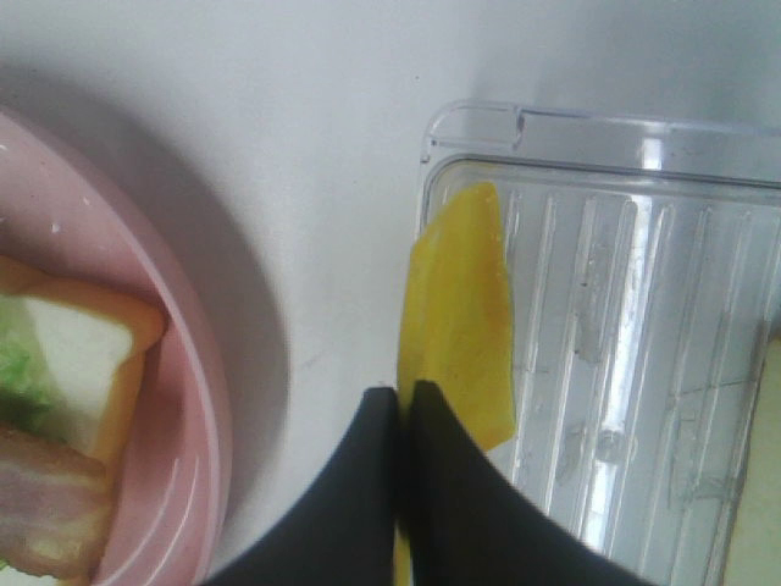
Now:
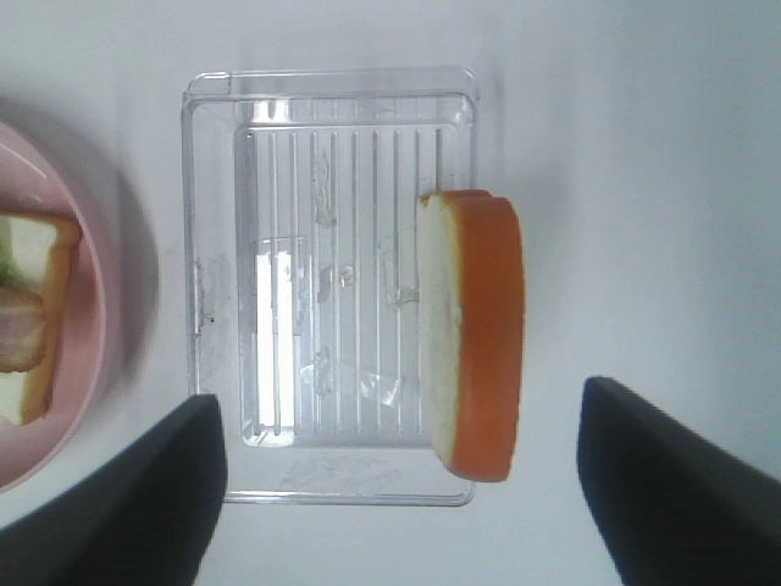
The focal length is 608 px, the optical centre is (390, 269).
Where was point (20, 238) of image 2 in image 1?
[64, 342]
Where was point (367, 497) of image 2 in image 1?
out of view
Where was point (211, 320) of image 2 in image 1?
hidden
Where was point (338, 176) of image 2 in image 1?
[625, 278]
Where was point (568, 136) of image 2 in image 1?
out of view
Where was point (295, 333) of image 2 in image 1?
hidden
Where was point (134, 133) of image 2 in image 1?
[273, 163]
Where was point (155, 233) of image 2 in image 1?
[290, 334]
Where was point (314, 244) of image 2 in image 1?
[560, 386]
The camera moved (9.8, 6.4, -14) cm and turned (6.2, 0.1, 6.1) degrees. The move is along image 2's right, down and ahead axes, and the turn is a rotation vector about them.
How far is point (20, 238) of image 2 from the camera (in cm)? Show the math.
Match in image 1: (64, 342)
Lens distortion: small
With the camera's turn undone = (64, 342) rotated by (-6.2, -0.1, -6.1) degrees = (69, 445)
Parallax in y = 445 - 238 = 207 px
Pixels from centre = 445 - 269 = 176 px
Depth = (focal length * move down - pixels from centre * move ahead) / parallax = (608 * 6.4 - 176 * (-14)) / 207 = (3891.2 - (-2464)) / 207 = 6355.2 / 207 = 30.7 cm
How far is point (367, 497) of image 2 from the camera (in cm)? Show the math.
Match in image 1: out of view, so can't triangulate
Depth by eye ≈ 33.6 cm
